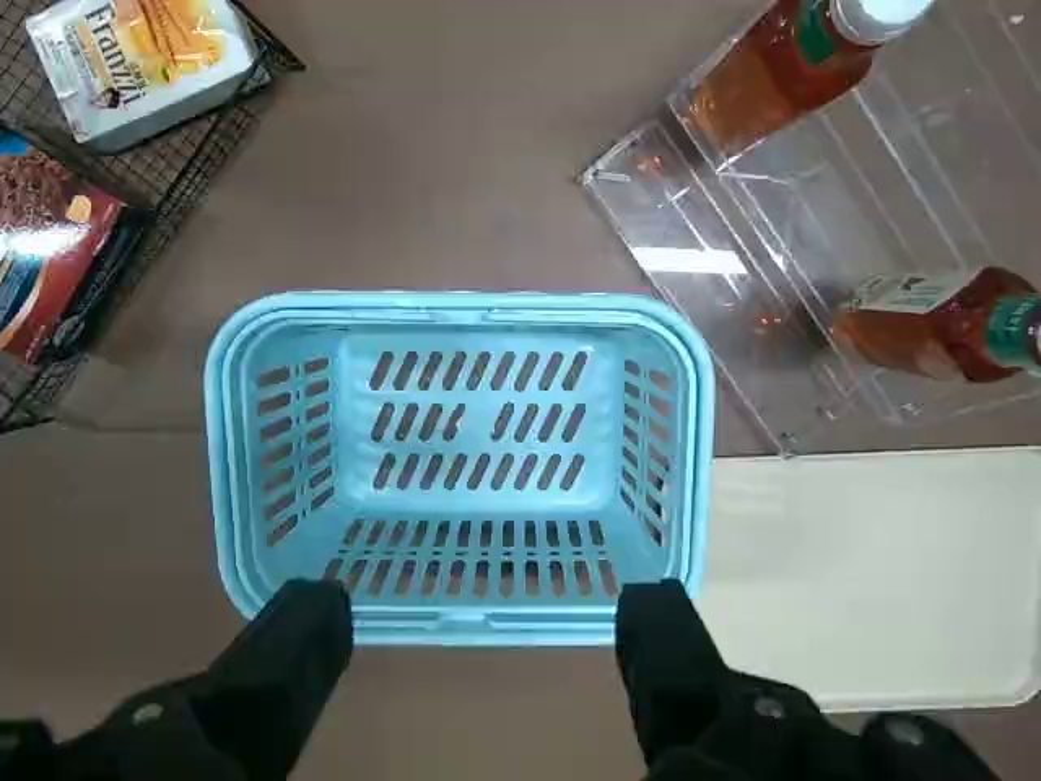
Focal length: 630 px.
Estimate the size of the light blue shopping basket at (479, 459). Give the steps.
Actual size ~ 32.0 cm
Opposite edges: (211, 466), (708, 471)
Size in pixels = sqrt((708 - 211)**2 + (471 - 466)**2) = 497 px
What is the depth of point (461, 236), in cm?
55.6
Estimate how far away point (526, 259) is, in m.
0.560
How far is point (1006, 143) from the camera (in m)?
0.548
